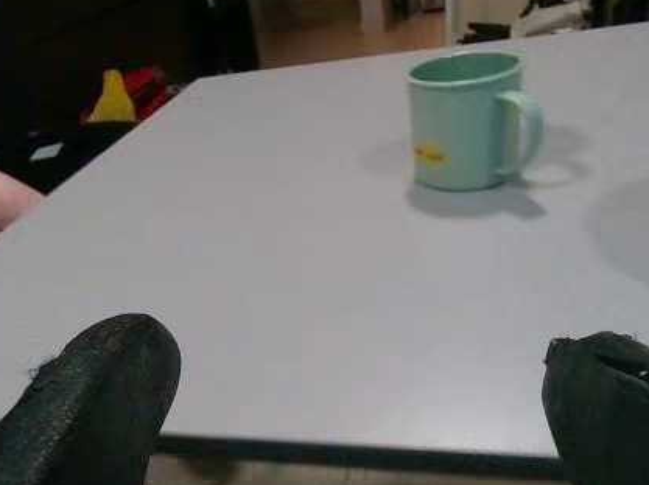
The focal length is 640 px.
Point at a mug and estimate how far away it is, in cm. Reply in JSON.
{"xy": [469, 118], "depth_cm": 41.2}
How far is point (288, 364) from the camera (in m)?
0.32
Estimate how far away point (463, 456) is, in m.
0.26
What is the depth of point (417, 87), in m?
0.42
